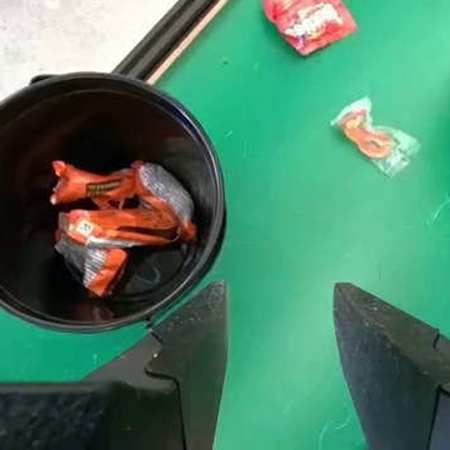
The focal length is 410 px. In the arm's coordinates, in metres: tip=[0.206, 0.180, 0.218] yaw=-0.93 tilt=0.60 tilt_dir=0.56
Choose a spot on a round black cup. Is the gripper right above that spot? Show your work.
Round black cup: at (96, 120)
Where the gripper would land: (244, 321)
Gap right in the picture ≈ -0.102 m
Gap up in the picture ≈ 0.129 m
Picture right, in the arm's axes = (cos(yaw), sin(yaw)) = (cos(-0.93), sin(-0.93)) = (0.598, -0.802)
Picture up, in the arm's axes = (-sin(yaw), cos(yaw)) = (0.802, 0.598)
Move = gap right * picture right + gap up * picture up = -0.102 * (0.598, -0.802) + 0.129 * (0.802, 0.598) = (0.042, 0.159) m
Target = tip + move = (0.206, 0.180) + (0.042, 0.159) = (0.248, 0.339) m
Distance to move = sqrt(0.042^2 + 0.159^2) = 0.164 m
Lined up (within 0.02 m)? 0.164 >= 0.02, so no
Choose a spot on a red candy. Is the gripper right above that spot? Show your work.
Red candy: at (313, 23)
Where the gripper would land: (244, 321)
Gap right in the picture ≈ 0.064 m
Gap up in the picture ≈ 0.268 m
Picture right, in the arm's axes = (cos(yaw), sin(yaw)) = (cos(-0.93), sin(-0.93)) = (0.598, -0.802)
Picture up, in the arm's axes = (-sin(yaw), cos(yaw)) = (0.802, 0.598)
Move = gap right * picture right + gap up * picture up = 0.064 * (0.598, -0.802) + 0.268 * (0.802, 0.598) = (0.253, 0.109) m
Target = tip + move = (0.206, 0.180) + (0.253, 0.109) = (0.459, 0.289) m
Distance to move = sqrt(0.253^2 + 0.109^2) = 0.275 m
Lined up (within 0.02 m)? 0.275 >= 0.02, so no
